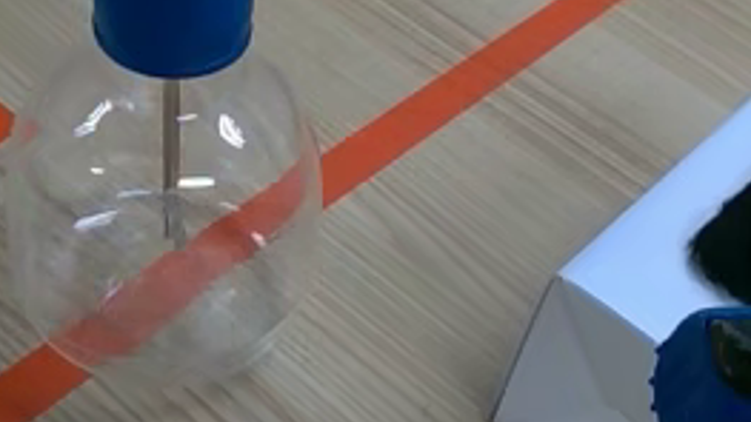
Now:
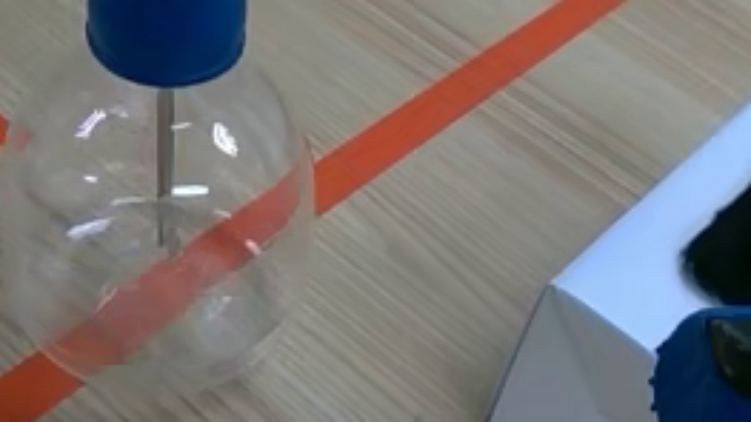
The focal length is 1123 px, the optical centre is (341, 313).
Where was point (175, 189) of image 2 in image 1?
[181, 181]
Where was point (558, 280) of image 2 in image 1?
[564, 272]
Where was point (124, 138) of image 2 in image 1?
[129, 130]
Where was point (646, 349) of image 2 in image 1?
[650, 343]
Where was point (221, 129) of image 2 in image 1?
[227, 121]
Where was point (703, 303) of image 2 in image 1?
[707, 298]
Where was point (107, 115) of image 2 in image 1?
[113, 107]
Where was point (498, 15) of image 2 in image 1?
[503, 7]
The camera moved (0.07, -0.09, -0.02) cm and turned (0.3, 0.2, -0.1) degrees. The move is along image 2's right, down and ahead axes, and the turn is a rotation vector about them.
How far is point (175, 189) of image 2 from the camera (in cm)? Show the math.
Match in image 1: (181, 181)
Lens distortion: small
With the camera's turn undone = (181, 181) rotated by (-0.3, -0.2, 0.1) degrees = (177, 187)
Shift in x = 177 − 175 = 2 px, too small to triangulate
Estimated depth ≈ 29.4 cm
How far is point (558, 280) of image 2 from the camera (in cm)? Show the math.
Match in image 1: (564, 272)
Lens distortion: small
With the camera's turn undone = (564, 272) rotated by (-0.3, -0.2, 0.1) degrees = (560, 278)
Shift in x = 560 − 558 = 2 px, too small to triangulate
Estimated depth ≈ 30.6 cm
